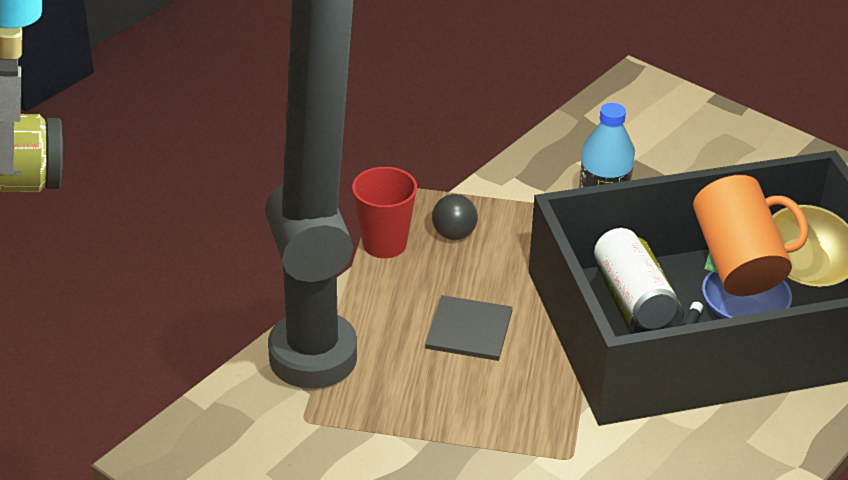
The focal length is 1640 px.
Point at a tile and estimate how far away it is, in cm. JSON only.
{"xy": [469, 328], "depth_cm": 189.0}
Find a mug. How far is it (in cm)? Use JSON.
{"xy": [746, 234], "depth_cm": 179.6}
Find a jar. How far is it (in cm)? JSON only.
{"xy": [35, 155], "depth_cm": 153.3}
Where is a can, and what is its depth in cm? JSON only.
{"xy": [636, 279], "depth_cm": 178.4}
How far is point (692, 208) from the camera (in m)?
1.961
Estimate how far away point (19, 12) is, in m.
1.440
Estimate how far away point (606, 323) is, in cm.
173.6
